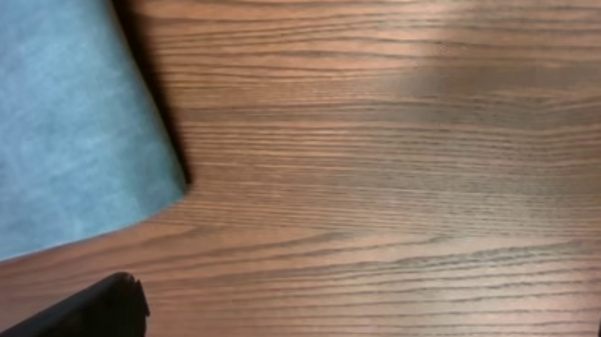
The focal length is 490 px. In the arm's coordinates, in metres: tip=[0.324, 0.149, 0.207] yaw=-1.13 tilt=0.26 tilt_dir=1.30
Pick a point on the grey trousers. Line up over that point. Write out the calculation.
Grey trousers: at (49, 169)
Going straight down, the gripper lands at: (446, 88)
Gap right in the image: about -0.263 m
Gap up in the image: about -0.059 m
Image right, in the arm's axes = (cos(yaw), sin(yaw)) = (cos(-1.13), sin(-1.13)) = (0.427, -0.904)
Image up, in the arm's axes = (-sin(yaw), cos(yaw)) = (0.904, 0.427)
Move = gap right * image right + gap up * image up = -0.263 * (0.427, -0.904) + (-0.059) * (0.904, 0.427) = (-0.166, 0.213) m
Target = tip + move = (0.324, 0.149) + (-0.166, 0.213) = (0.158, 0.362) m
Distance to move = sqrt((-0.166)^2 + 0.213^2) = 0.270 m
Lined up before moving (within 0.02 m)? 0.270 >= 0.02, so no
